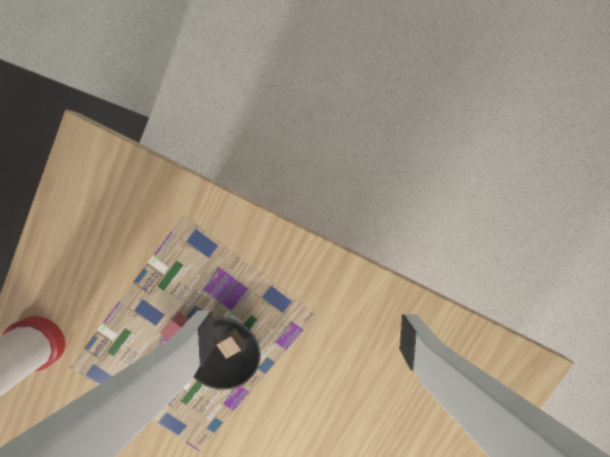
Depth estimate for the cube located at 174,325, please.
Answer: roughly 46.1 cm
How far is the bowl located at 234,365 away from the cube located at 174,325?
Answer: roughly 12.2 cm
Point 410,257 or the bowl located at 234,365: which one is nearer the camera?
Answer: the bowl located at 234,365
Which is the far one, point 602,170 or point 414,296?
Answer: point 602,170
